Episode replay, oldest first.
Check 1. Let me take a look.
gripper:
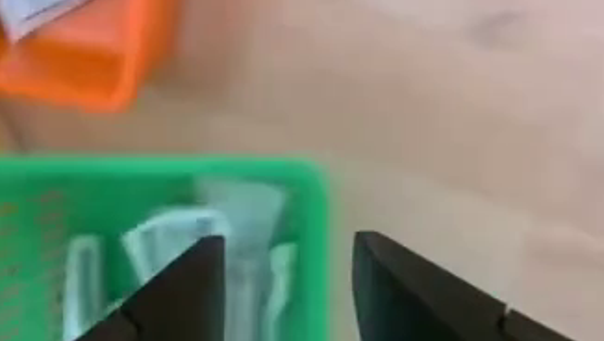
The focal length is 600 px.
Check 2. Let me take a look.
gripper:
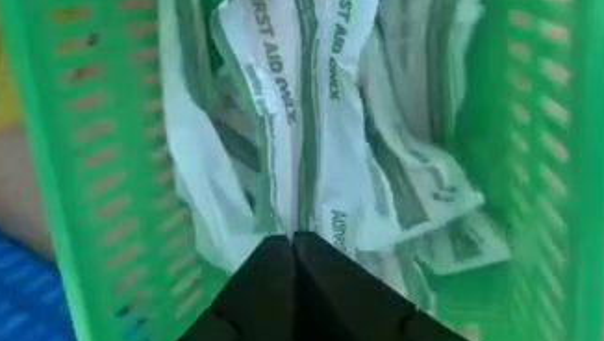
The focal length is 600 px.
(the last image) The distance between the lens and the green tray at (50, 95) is 0.129 m.
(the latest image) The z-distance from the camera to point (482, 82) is 0.152 m.
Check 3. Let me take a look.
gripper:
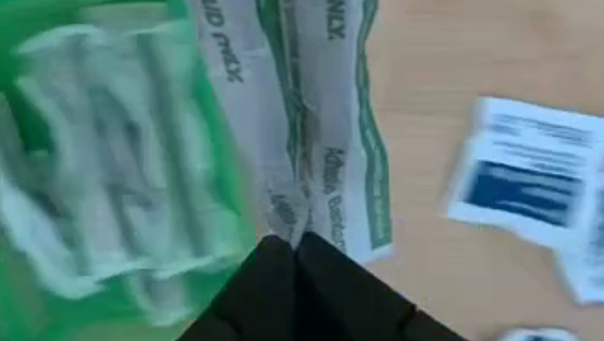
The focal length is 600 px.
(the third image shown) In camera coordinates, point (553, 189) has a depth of 0.230 m.
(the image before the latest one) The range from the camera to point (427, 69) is 0.150 m.
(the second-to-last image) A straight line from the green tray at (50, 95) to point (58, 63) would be 0.008 m long.
